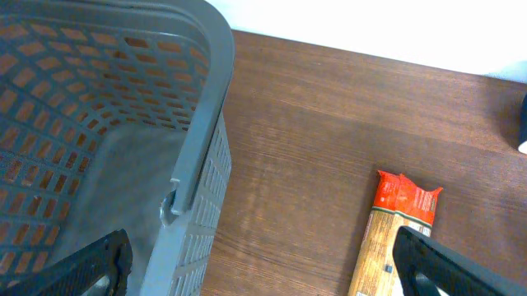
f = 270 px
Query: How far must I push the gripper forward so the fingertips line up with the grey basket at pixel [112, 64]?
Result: 249 mm.
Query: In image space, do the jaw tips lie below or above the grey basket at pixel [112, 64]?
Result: Below.
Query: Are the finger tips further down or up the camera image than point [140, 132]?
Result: Down.
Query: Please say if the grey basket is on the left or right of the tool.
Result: Left.
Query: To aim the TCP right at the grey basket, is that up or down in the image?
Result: Up.
